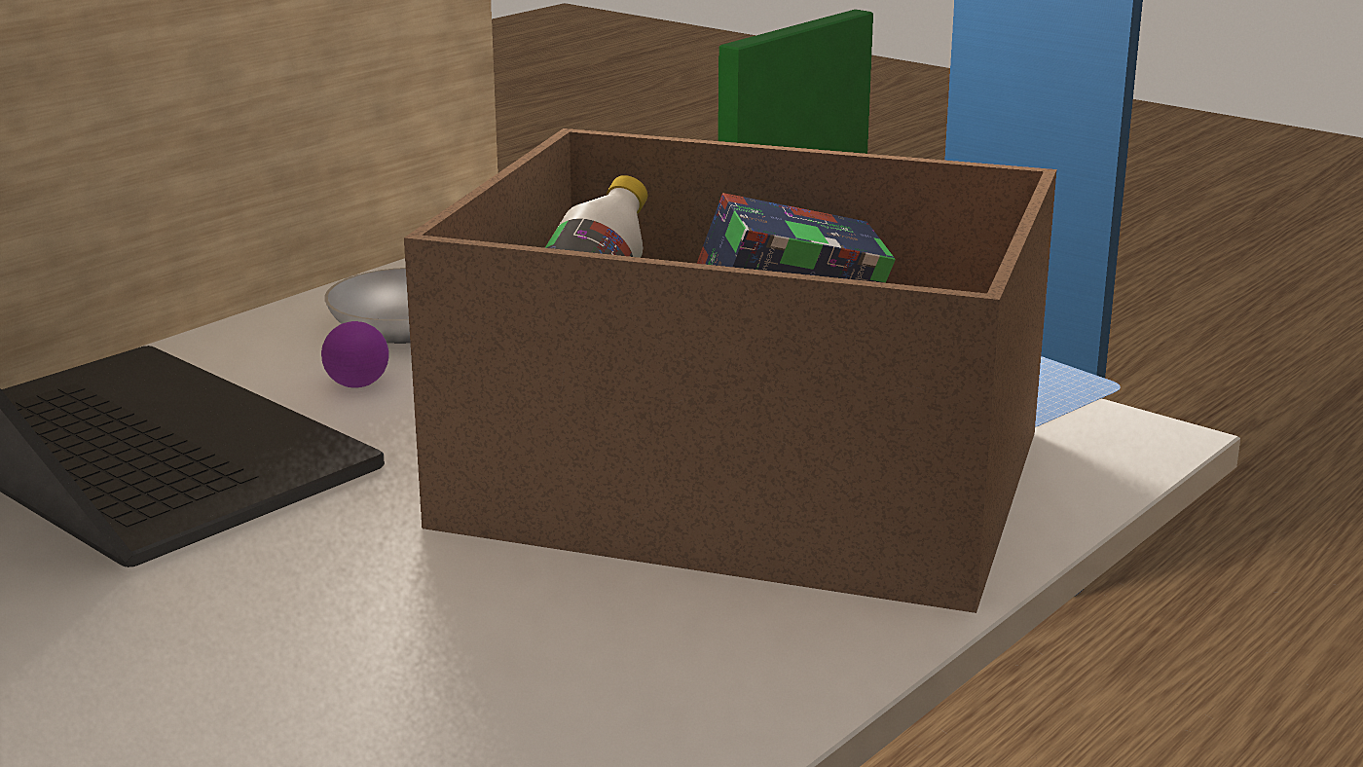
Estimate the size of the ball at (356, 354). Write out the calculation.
Real size ≈ 5.6 cm
Edges: (321, 354), (388, 354)
Size in the image = 388 - 321 = 67 px
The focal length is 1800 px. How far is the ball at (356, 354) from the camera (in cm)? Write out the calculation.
Distance = focal length × real size / size in the image = 1800 × 5.6 / 67 = 150.4 cm
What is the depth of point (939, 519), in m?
1.170
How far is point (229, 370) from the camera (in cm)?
157.4
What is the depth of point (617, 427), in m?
1.217
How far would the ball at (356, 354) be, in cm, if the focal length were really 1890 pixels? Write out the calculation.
Distance = focal length × real size / size in the image = 1890 × 5.6 / 67 = 158.0 cm
